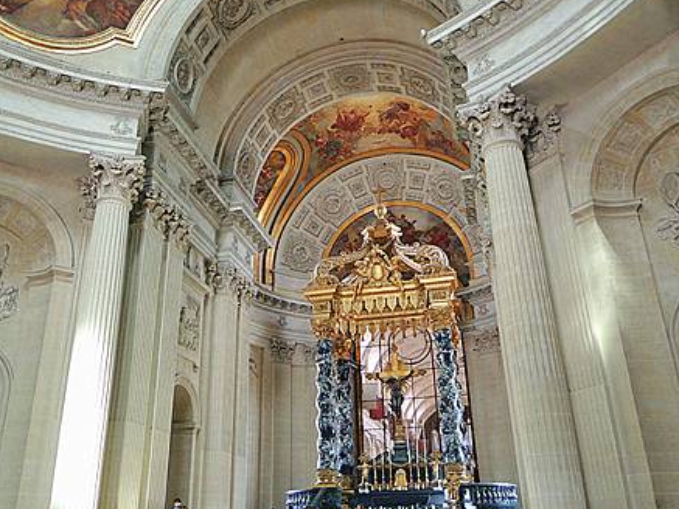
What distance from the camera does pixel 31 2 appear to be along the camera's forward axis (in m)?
11.9

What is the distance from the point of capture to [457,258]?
861 inches

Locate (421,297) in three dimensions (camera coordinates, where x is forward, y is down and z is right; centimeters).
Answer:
(1817, 122, 234)

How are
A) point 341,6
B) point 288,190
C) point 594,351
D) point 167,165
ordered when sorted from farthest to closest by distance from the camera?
point 288,190 > point 341,6 > point 167,165 > point 594,351

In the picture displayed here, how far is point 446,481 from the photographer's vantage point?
1571 centimetres

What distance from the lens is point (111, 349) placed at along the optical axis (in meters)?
10.0

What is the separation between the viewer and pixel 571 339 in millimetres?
8917

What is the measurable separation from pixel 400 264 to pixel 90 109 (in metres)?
10.1

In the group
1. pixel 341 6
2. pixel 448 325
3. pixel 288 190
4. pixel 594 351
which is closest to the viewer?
pixel 594 351

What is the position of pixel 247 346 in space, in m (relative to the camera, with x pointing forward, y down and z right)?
(16.09, 2.37, -2.35)

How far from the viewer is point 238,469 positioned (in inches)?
561

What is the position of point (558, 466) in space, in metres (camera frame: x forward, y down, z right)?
(7.99, 2.64, 2.72)

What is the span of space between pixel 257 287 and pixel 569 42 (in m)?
12.7

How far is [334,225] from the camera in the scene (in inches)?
897

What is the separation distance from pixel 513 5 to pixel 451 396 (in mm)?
11206

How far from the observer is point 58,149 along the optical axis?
11091 mm

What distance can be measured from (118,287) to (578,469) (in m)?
7.47

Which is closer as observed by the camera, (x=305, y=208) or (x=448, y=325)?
(x=448, y=325)

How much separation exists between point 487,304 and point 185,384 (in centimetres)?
1056

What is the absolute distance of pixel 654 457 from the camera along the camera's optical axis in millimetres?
8220

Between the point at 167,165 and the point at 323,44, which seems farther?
the point at 323,44

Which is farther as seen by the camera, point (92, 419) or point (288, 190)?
point (288, 190)

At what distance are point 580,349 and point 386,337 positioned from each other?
43.7 feet
